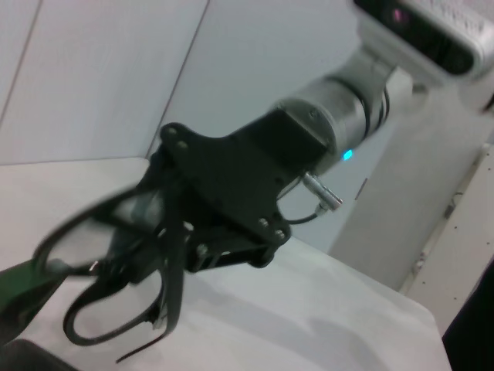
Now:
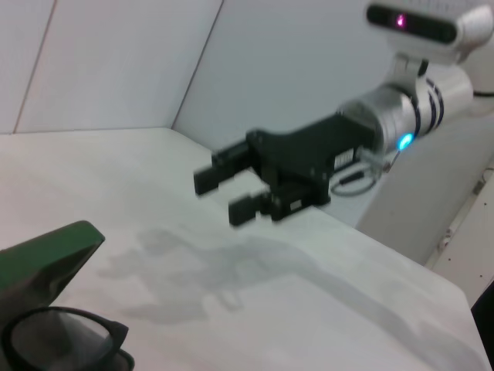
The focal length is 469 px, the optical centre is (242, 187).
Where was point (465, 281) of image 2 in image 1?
[440, 304]
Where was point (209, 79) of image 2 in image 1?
[182, 109]
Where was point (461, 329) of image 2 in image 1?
[429, 353]
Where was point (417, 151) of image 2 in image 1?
[389, 177]
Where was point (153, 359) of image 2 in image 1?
out of view
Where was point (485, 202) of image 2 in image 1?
[456, 225]
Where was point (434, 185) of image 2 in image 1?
[406, 210]
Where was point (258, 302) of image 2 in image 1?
[226, 332]
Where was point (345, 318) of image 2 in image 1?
[314, 346]
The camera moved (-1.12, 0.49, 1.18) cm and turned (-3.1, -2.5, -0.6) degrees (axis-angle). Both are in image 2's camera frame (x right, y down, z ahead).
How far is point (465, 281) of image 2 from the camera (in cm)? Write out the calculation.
Match in image 1: (440, 304)
Lens distortion: small
Corrected for the turn = (440, 304) rotated by (3.1, 2.5, 0.6) degrees = (461, 282)
Disparity in x = 461 - 465 = -4 px, too small to triangulate
Depth: about 179.0 cm
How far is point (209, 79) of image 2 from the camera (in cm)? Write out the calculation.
Match in image 1: (182, 109)
Lens distortion: small
Corrected for the turn = (182, 109) rotated by (3.1, 2.5, 0.6) degrees = (203, 83)
Disparity in x = 203 - 209 = -6 px, too small to triangulate
Depth: about 86.2 cm
